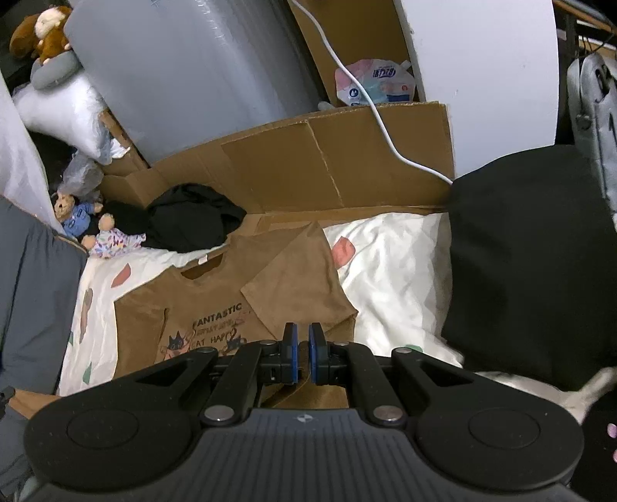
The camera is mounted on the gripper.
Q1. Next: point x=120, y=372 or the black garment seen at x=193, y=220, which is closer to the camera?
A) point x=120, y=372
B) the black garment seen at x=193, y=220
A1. A

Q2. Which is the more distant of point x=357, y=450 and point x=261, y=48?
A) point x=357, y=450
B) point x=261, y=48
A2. B

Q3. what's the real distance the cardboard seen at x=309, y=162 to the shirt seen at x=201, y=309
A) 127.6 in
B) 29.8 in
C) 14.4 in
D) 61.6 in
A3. C

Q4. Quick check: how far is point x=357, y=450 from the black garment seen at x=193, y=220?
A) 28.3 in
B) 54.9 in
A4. A

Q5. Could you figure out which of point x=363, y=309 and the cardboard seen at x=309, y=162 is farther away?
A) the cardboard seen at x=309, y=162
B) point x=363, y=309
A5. A

